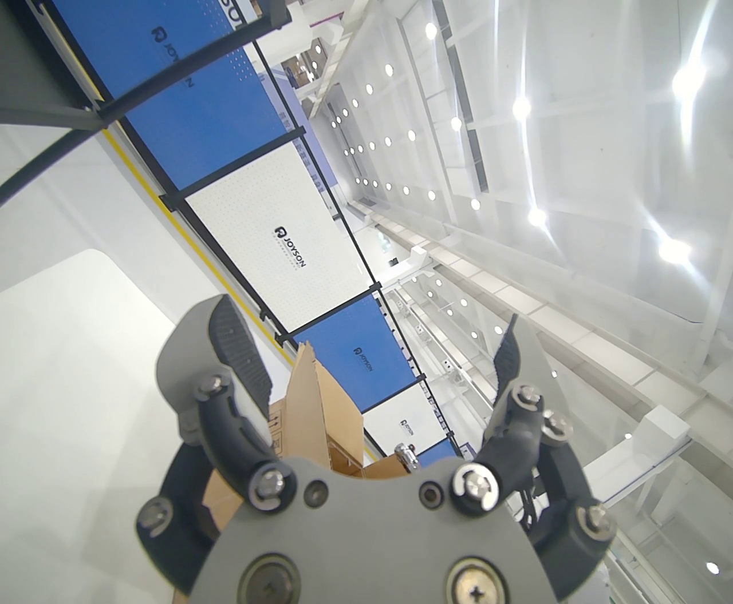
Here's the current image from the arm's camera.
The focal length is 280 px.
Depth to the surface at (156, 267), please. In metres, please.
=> 1.55
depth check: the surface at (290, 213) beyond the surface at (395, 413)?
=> Nope
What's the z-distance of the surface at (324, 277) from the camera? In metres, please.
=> 2.62
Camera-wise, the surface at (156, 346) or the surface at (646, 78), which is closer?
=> surface at (156, 346)
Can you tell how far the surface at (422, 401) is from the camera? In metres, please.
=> 3.71
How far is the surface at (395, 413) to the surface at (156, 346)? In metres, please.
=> 3.63
